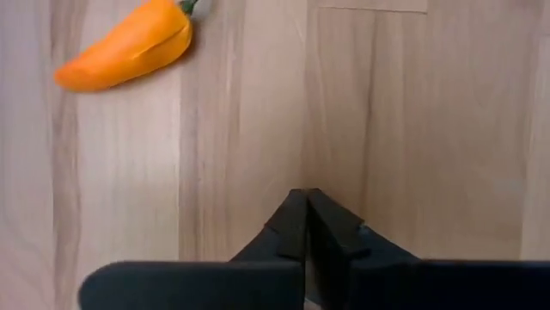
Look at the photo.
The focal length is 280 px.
Q1. how far away is the spot at [88, 195] from the camera in this shot
Answer in centimetres. No need to be exact. Tell me briefly.
A1. 10 centimeters or so.

Q2. does the spot at [106, 145] exceed 5.5 centimeters in distance from the camera
(Y/N)
A2. Y

Q3. Q: distance between the spot at [115, 175] and the spot at [123, 63] (centimetres)? No need to be exact. Tell me briefly.
A3. Just about 4 centimeters.

Q4. How much is the distance from the spot at [15, 294] to the spot at [88, 195] (centimetres)? No need to be exact. Tell me briefly.
A4. About 5 centimeters, straight-line.

Q5. Camera distance of the spot at [420, 125] (centimetres)? No need to be exact. Tell me briefly.
A5. Maybe 11 centimeters.

Q6. What distance separates the spot at [420, 125] from the spot at [106, 145] (centimetres)? No need to be exact. Tell me briefly.
A6. Roughly 12 centimeters in a straight line.

